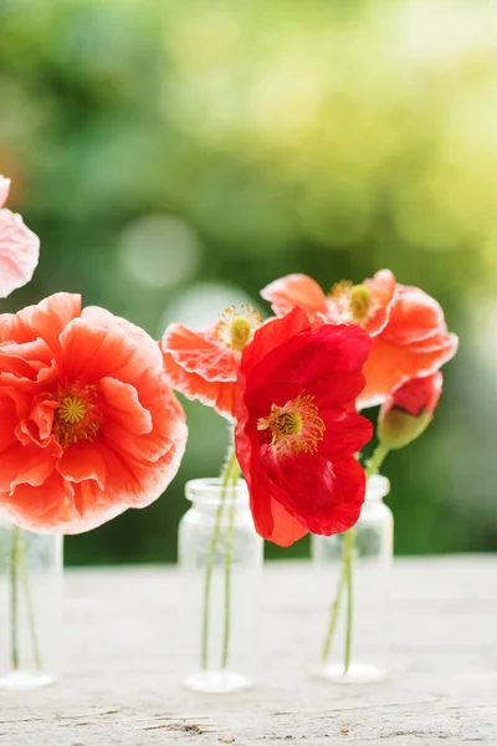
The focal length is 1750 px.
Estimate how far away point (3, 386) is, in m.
0.539
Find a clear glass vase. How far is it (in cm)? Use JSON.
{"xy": [219, 586], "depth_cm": 61.9}
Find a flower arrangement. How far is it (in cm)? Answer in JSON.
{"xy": [384, 374], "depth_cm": 60.1}
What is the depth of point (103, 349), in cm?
54.7
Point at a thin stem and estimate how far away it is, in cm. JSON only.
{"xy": [348, 575], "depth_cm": 63.2}
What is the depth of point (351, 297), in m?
0.614
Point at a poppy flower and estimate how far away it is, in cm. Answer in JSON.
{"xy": [302, 425], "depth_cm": 55.8}
